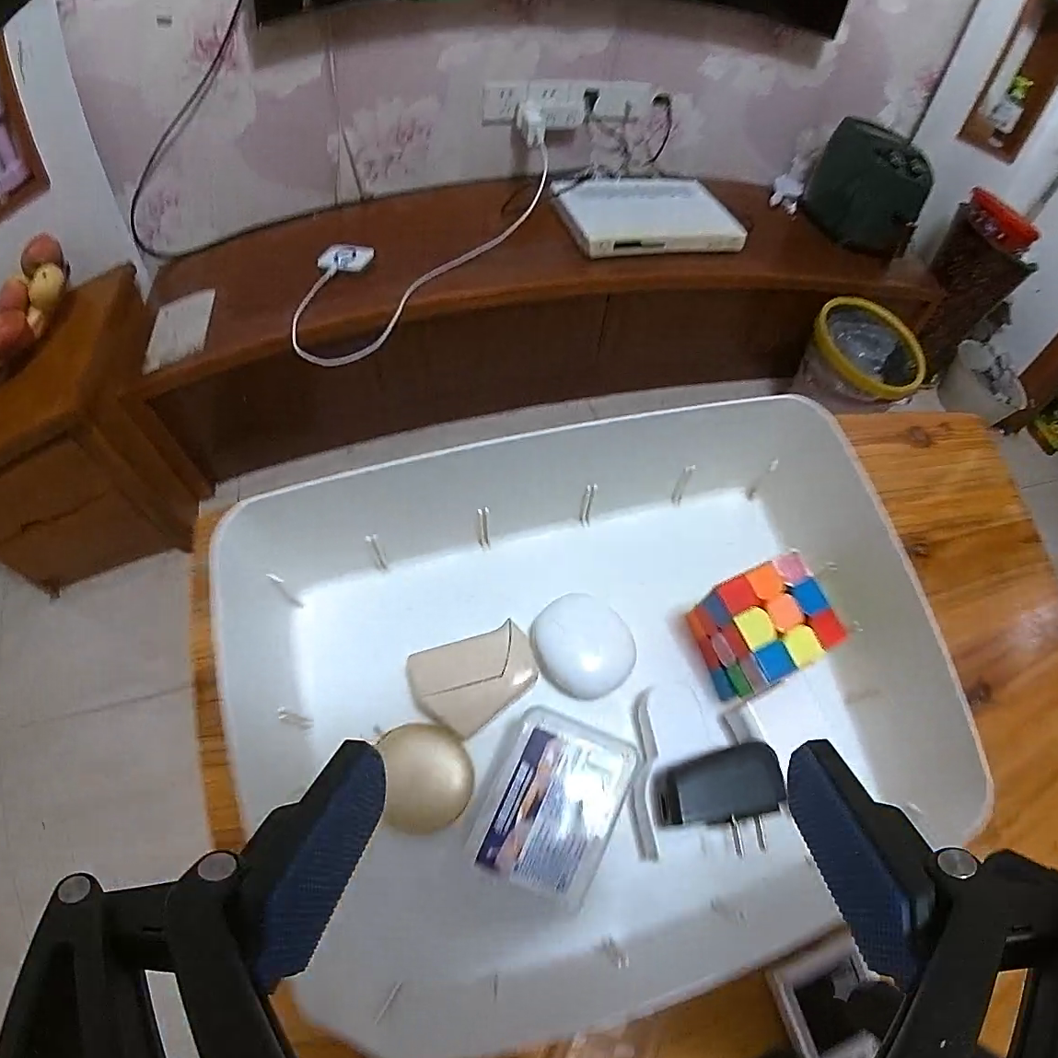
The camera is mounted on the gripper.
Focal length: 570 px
Input: Please, the length of the beige box? A rough figure will do.
Output: 6 centimetres
Input: I'm wondering whether the white rounded case is less wide than 7 centimetres.
Output: yes
Input: Tell which is farther away: the colour cube or the wooden TV bench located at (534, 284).
Output: the wooden TV bench
Input: Which one is farther, camera-wise: the yellow-rimmed bucket or the beige box?
Output: the yellow-rimmed bucket
Input: camera to the white bin distance pls
A rough figure will do.
Output: 23 centimetres
